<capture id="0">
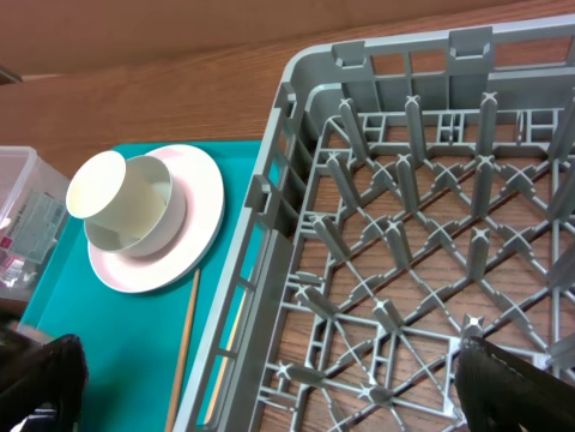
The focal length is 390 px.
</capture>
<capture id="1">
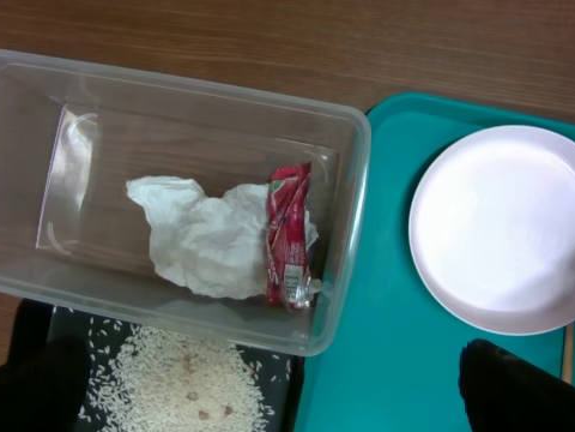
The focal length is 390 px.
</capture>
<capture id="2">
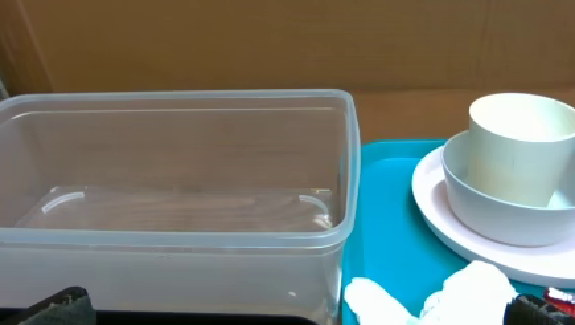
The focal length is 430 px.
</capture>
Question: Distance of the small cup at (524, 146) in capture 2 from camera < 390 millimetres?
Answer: Yes

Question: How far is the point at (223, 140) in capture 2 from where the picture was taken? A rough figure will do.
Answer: Approx. 402 millimetres

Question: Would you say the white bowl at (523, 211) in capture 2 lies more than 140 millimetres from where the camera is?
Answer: Yes

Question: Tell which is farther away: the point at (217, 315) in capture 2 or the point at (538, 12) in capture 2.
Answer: The point at (538, 12) in capture 2

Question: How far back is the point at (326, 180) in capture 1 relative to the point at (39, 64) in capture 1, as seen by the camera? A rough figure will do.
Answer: Approx. 81 millimetres

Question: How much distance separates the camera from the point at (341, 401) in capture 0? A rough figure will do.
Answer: Approx. 303 millimetres

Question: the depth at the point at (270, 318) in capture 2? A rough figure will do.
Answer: Approx. 237 millimetres

